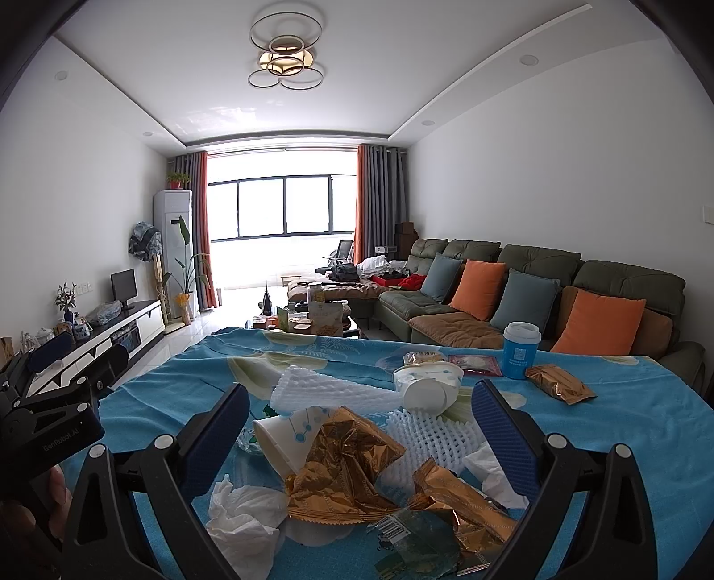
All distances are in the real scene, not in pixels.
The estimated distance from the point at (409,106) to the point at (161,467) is 321 cm.
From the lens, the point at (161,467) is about 5 cm away.
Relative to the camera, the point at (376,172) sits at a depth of 357 cm.
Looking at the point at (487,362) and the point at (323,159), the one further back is the point at (323,159).
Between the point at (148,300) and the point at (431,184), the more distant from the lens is the point at (431,184).
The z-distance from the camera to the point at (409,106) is 231 cm.
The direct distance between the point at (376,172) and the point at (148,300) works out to 344 cm.
